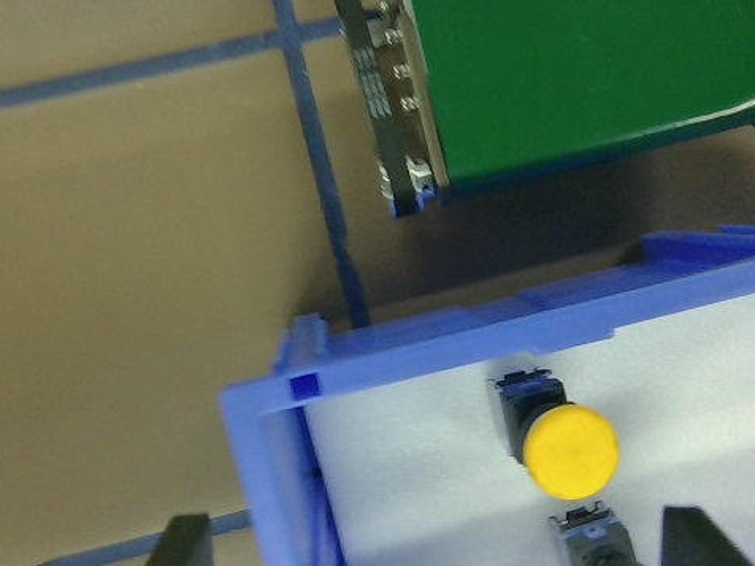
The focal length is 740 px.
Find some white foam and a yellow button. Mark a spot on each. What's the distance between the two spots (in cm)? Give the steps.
White foam: pixel (703, 389), depth ≈ 37.9 cm
Yellow button: pixel (570, 447), depth ≈ 29.5 cm
Gap in the image plane ≈ 9.1 cm
Depth gap = 37.9 - 29.5 = 8.4 cm
Straight-line distance = sqrt(gap in the image plane^2 + depth gap^2) = sqrt(9.1^2 + 8.4^2) = 12.4 cm
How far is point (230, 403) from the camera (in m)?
0.250
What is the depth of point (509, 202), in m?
0.392
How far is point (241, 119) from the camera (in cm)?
37.9
